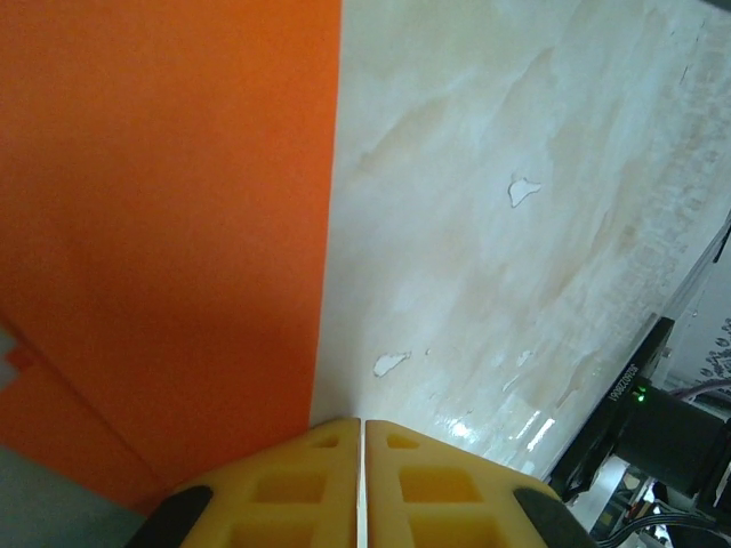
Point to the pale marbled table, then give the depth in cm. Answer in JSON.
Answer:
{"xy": [514, 297], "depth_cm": 13.0}

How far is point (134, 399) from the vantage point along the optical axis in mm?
56

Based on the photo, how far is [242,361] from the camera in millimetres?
66

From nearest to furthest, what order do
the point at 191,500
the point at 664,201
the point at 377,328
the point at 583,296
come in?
the point at 191,500
the point at 377,328
the point at 583,296
the point at 664,201

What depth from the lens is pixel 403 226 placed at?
3.17 inches

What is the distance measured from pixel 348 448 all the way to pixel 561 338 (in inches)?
5.32

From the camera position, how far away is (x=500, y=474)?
6.8cm

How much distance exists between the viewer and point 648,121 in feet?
0.512

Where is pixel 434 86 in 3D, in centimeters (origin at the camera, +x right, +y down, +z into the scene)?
(1.2, -3.1, 7.2)

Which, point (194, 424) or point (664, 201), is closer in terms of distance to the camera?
point (194, 424)

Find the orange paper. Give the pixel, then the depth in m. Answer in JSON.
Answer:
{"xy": [160, 228], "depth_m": 0.050}

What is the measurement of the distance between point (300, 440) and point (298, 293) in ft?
0.094

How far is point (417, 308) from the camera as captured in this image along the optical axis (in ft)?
0.310

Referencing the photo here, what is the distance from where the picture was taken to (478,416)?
5.80 inches

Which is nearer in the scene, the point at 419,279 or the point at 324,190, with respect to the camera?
the point at 324,190

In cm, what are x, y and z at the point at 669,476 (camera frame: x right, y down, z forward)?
(22.0, 14.0, 31.3)

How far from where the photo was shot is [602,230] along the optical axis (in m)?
0.166

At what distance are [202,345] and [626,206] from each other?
6.98 inches
